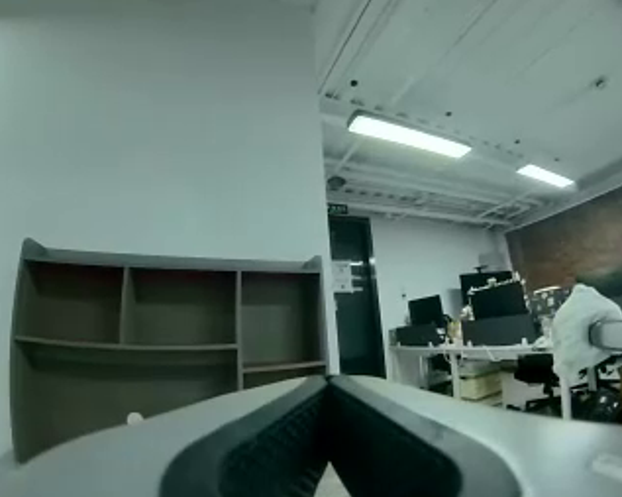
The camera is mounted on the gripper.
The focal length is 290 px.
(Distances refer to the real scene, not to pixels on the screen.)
Quick check: how far is the spot at pixel (185, 295) from the spot at pixel (295, 215)? Answer: Best guess: 18.5 in.
Please report the distance between the lens and the spot at pixel (185, 295). Answer: I'd estimate 34.1 in.
How far is the spot at pixel (85, 134) from me, looking through this camera? Answer: It's about 33.9 in away.
Quick one: the spot at pixel (295, 215) or the spot at pixel (144, 411), which is farther out from the camera? Answer: The spot at pixel (295, 215).
The spot at pixel (513, 384): less than 180 in from camera? Answer: Yes
Camera distance of the spot at pixel (152, 20)? Answer: About 42.4 in.
Could you work out the distance between the spot at pixel (126, 10) and the spot at pixel (85, 134)? Answer: Approximately 30.0 in.
